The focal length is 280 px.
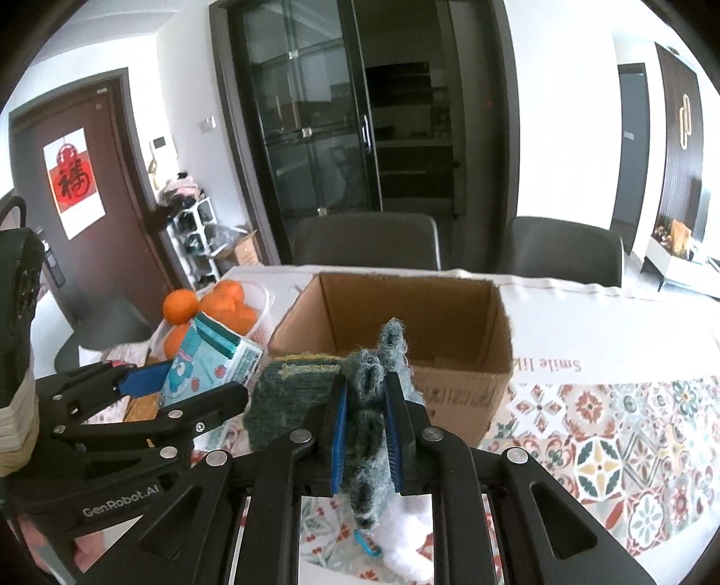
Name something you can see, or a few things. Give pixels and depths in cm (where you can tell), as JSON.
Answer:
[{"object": "tissue pack", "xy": [207, 364], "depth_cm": 13.0}, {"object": "dark green knitted cloth", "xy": [293, 400], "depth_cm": 13.1}, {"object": "open cardboard box", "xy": [405, 315]}]

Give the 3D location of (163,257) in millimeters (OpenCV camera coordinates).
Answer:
(-1459, -385, 1608)

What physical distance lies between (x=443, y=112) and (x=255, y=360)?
3.382 meters

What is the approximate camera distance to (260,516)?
45 millimetres

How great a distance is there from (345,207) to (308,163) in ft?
1.138

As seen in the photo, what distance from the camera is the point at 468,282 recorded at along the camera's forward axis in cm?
31.5

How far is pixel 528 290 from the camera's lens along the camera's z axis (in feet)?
1.695

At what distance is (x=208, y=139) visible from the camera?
1315 mm

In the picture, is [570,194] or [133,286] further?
[133,286]

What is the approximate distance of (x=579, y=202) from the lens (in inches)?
40.09

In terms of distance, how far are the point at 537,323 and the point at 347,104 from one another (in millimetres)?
1360

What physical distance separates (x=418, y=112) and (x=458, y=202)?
195.9 centimetres

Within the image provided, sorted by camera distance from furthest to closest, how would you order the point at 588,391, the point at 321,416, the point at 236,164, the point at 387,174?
1. the point at 387,174
2. the point at 236,164
3. the point at 588,391
4. the point at 321,416

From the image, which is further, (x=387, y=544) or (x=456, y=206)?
(x=456, y=206)

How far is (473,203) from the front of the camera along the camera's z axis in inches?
56.60

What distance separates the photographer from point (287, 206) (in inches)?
64.82

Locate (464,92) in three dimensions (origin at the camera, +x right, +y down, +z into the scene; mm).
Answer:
(522, -1131, 1042)

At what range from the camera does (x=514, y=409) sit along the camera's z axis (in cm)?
32.5
